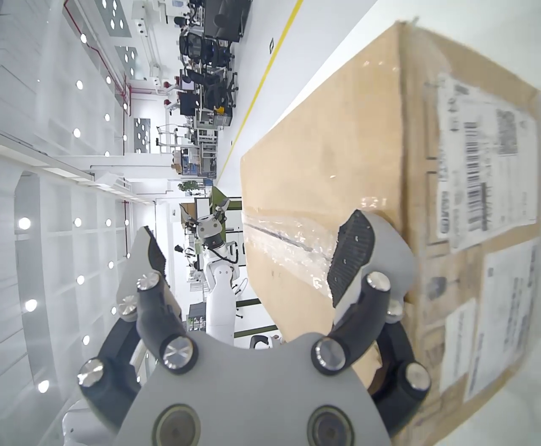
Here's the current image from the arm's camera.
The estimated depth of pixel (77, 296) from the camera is 4.212 m.
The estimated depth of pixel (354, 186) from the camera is 0.106 m.
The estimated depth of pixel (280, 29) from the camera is 1.851 m.
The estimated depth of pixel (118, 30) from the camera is 4.524 m.
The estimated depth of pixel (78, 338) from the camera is 4.062 m.
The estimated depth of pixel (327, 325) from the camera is 0.149 m.
